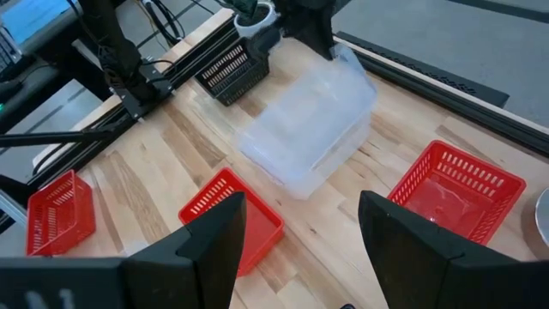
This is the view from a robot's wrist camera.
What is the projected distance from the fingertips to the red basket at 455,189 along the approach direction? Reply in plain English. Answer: The forward distance from the fingertips along the gripper's pointing direction to the red basket at 455,189 is 26.1 cm.
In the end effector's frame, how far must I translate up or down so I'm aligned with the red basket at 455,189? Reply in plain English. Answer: The up/down offset of the red basket at 455,189 from the tool axis, in the gripper's frame, is 12.8 cm down.
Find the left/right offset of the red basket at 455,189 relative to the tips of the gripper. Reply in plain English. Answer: The lateral offset of the red basket at 455,189 from the gripper fingertips is 24.4 cm to the right.
